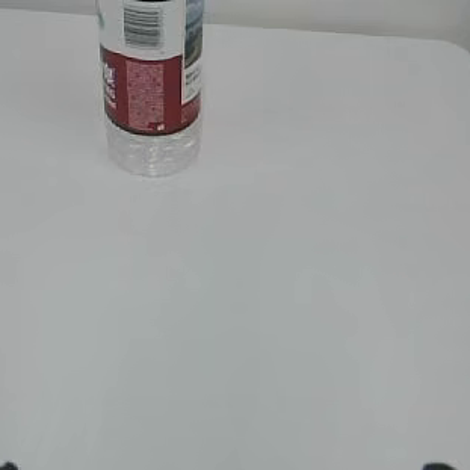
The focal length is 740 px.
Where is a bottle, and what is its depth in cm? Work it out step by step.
Pixel: (148, 37)
Edge pixels: (105, 88), (200, 88)
Span in the image = 200 − 105 = 95 px
True span ≈ 5.9 cm
Depth = focal length × true span ÷ span in the image = 740 × 5.9 ÷ 95 = 46.0 cm
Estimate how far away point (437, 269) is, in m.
0.461
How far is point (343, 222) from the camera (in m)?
0.482
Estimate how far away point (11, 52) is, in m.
0.580
